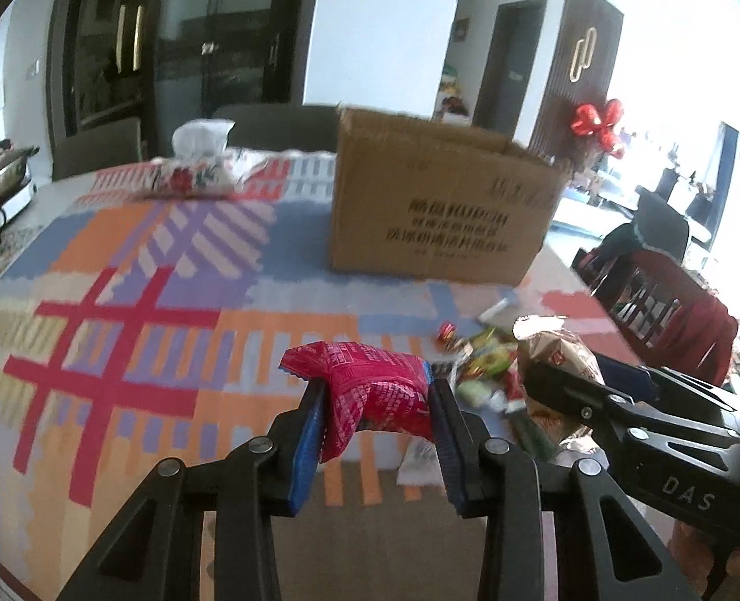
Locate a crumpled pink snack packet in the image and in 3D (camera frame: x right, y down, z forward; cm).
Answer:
[377, 389], at (0.3, 3.2, 11.0)

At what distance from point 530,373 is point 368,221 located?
0.20 meters

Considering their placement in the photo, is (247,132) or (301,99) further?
(301,99)

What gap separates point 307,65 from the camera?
1065mm

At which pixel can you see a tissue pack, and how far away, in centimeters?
[196,173], 40.8 centimeters

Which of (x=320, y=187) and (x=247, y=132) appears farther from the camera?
(x=247, y=132)

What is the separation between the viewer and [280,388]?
0.22 m

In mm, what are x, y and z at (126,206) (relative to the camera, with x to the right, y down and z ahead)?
(-416, -161, 405)

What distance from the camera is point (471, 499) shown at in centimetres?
6.3

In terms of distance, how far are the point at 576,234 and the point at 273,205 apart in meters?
2.81

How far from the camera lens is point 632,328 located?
0.50 metres

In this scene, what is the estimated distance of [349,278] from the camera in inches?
12.84

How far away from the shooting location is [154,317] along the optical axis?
249mm

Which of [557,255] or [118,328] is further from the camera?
[557,255]

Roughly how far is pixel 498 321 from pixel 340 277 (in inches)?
6.53

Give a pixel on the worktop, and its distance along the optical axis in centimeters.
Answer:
[124,276], 28.4 centimeters

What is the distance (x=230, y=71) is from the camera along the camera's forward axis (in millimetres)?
1097

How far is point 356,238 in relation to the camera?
0.30 meters

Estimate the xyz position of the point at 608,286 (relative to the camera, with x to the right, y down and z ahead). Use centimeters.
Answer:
(50.1, -3.2, 53.2)

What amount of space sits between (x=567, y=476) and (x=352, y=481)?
14.6 cm
